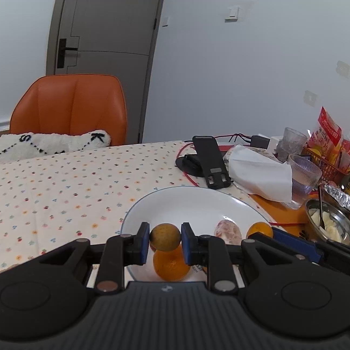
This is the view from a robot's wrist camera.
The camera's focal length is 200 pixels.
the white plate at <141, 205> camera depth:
25.6 cm
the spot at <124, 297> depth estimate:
5.3 cm
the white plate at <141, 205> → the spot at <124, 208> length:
5.4 cm
